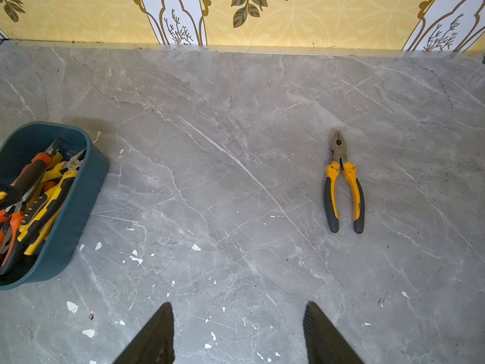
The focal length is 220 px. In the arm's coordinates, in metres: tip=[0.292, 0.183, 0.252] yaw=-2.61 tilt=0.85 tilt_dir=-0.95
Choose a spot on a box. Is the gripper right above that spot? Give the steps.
Box: at (76, 224)
Going straight down, the gripper lands at: (250, 294)
Gap right in the image ~ -0.284 m
Gap up in the image ~ 0.094 m
Image right, in the arm's axes = (cos(yaw), sin(yaw)) = (cos(-2.61), sin(-2.61)) = (-0.862, -0.507)
Image up, in the arm's axes = (-sin(yaw), cos(yaw)) = (0.507, -0.862)
Move = gap right * image right + gap up * image up = -0.284 * (-0.862, -0.507) + 0.094 * (0.507, -0.862) = (0.292, 0.063) m
Target = tip + move = (0.292, 0.183) + (0.292, 0.063) = (0.584, 0.246) m
Length of the move = sqrt(0.292**2 + 0.063**2) = 0.299 m
Lined up (within 0.02 m)? 0.299 >= 0.02, so no
